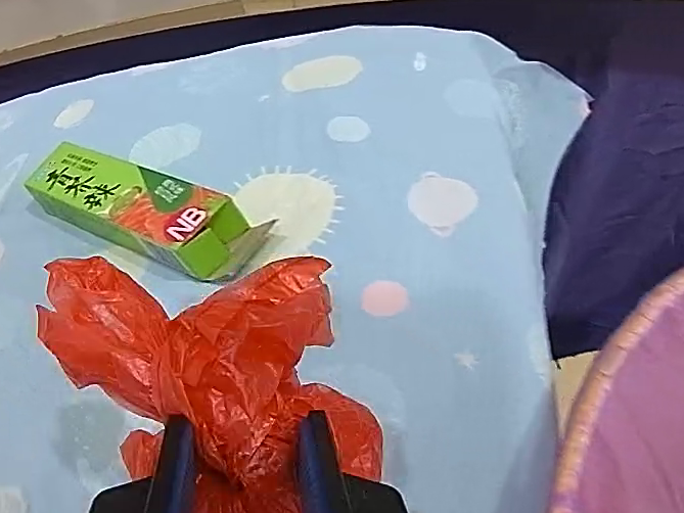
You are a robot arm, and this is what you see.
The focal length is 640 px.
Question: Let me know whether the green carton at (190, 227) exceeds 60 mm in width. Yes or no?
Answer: no

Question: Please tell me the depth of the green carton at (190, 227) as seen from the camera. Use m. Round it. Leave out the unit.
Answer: 0.29

